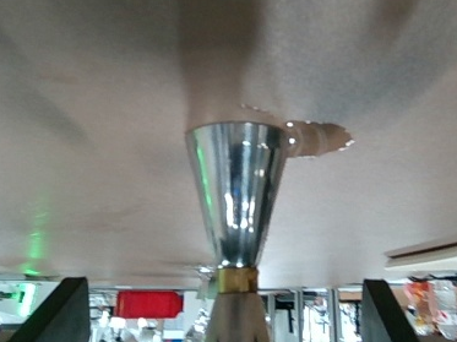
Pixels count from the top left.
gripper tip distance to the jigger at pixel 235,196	3.9 cm
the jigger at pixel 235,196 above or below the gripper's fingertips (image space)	above
